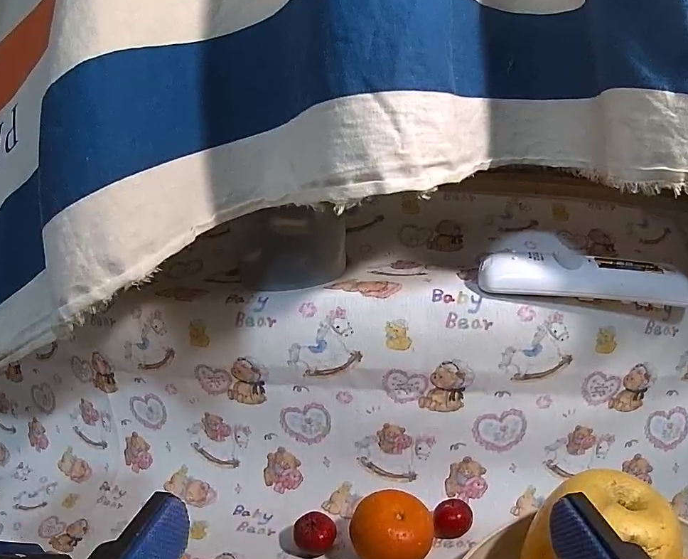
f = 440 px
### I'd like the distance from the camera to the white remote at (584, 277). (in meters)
Looks like 0.224 metres.

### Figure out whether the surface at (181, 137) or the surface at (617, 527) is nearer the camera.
The nearer one is the surface at (617, 527).

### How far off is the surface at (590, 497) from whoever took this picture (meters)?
0.155 metres, roughly.

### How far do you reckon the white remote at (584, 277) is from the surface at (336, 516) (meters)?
Estimated: 0.219 metres.

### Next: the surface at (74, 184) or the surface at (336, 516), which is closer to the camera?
The surface at (74, 184), it seems.

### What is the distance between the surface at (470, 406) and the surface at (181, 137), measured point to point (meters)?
Best guess: 0.231 metres.

